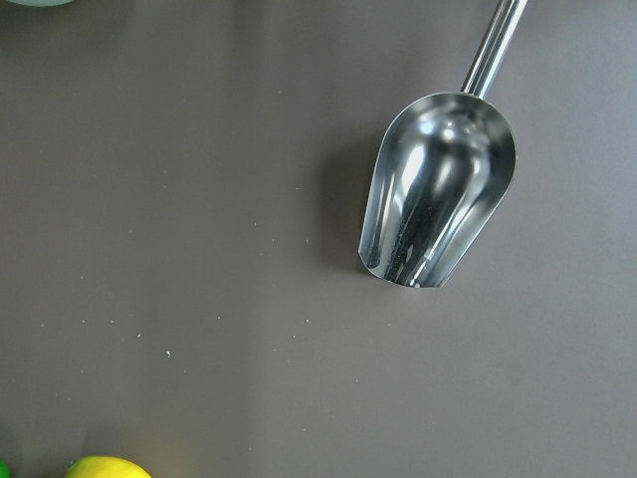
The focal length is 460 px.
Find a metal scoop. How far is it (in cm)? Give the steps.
Pixel: (445, 161)
Endpoints: (390, 125), (516, 155)
Size in the image = √((516 − 390)² + (155 − 125)²) = 130 px
True size ≈ 9.1 cm
Depth = focal length × true size ÷ size in the image = 460 × 9.1 ÷ 130 = 32.2 cm
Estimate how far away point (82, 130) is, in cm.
36.4
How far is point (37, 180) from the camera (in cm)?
36.4
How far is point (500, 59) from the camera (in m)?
0.32
